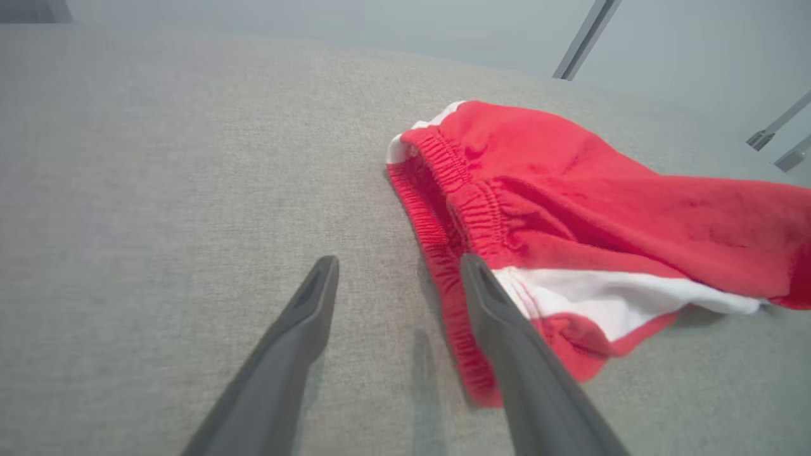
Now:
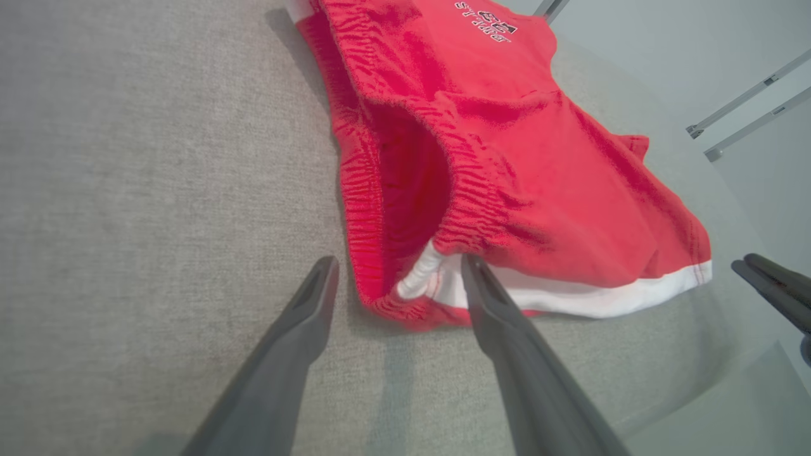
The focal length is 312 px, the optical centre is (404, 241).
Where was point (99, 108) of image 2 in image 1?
[180, 313]
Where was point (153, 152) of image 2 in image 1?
[228, 350]
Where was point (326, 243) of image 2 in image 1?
[396, 414]
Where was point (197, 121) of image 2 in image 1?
[265, 304]
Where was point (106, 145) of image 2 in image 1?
[188, 352]
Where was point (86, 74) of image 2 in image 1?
[167, 279]
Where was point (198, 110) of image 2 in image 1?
[265, 292]
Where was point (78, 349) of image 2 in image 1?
out of view
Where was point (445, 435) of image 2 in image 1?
out of view
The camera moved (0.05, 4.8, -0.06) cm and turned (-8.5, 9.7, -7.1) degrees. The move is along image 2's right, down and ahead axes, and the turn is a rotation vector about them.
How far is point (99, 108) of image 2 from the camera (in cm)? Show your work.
Same point in image 1: (180, 313)
Lens distortion: too large to triangulate
Depth by eye: about 10.8 cm
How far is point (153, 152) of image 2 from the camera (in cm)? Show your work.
Same point in image 1: (228, 350)
Lens distortion: too large to triangulate
Depth by eye: about 11.1 cm
